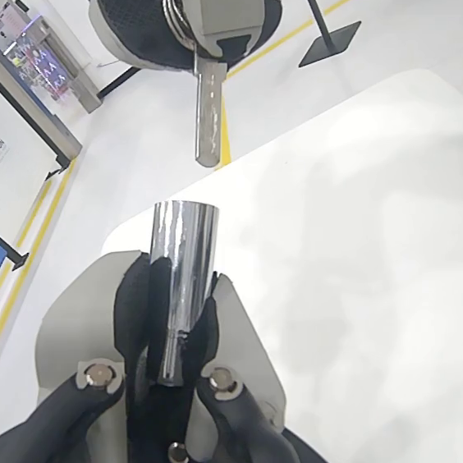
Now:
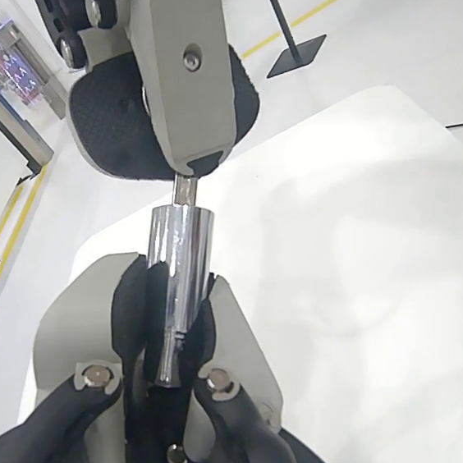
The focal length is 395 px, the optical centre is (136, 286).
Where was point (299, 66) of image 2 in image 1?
[332, 53]
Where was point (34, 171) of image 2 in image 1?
[63, 166]
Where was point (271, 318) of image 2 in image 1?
[299, 302]
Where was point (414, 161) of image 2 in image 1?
[450, 143]
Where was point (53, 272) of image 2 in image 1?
[81, 265]
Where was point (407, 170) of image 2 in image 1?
[443, 153]
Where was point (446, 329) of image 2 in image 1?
out of view
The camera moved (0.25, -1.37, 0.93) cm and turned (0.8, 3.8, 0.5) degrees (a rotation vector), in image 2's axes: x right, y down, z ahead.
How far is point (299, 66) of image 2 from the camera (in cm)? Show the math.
Match in image 1: (332, 53)
Lens distortion: too large to triangulate
Depth by eye ≈ 214.2 cm
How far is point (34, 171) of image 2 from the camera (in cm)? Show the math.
Match in image 1: (63, 166)
Lens distortion: small
Without the rotation = (63, 166) rotated by (-0.8, -3.8, -0.5) degrees = (35, 171)
Parallax in x = 35 - 34 = 1 px, too small to triangulate
Depth by eye ≈ 402.7 cm
